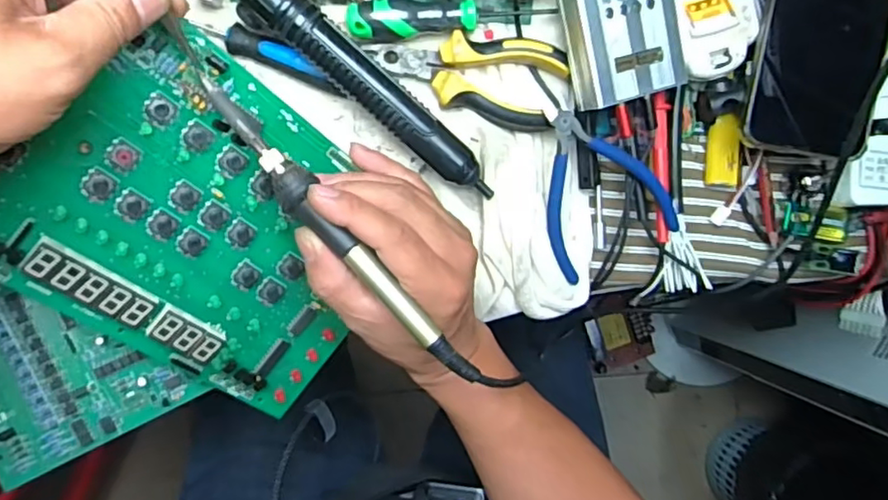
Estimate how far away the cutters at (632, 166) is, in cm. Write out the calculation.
Edge pixels: (572, 113), (572, 285)
Real size across the line of sight ≈ 10.9 cm
Apparent size = 285 - 113 = 172 px
Focal length ≈ 620 px
Distance = focal length × real size / apparent size = 620 × 10.9 / 172 = 39.3 cm
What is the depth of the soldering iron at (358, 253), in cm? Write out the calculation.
Edge pixels: (200, 85), (511, 388)
Real size across the line of sight ≈ 22.8 cm
Apparent size = √((511 - 200)² + (388 - 85)²) = 434 px
Distance = focal length × real size / apparent size = 620 × 22.8 / 434 = 32.6 cm
